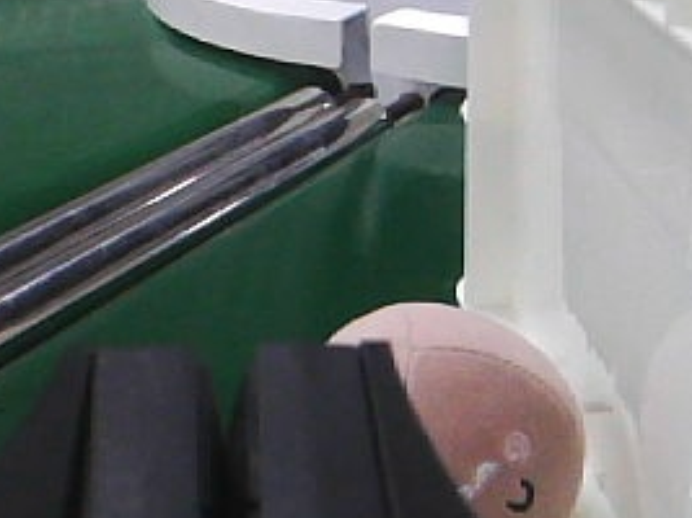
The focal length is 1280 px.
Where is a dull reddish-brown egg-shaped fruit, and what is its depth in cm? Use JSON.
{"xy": [475, 413], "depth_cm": 32.1}
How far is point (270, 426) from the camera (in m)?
0.100
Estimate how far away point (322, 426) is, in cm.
10.0
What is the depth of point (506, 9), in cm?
43.5
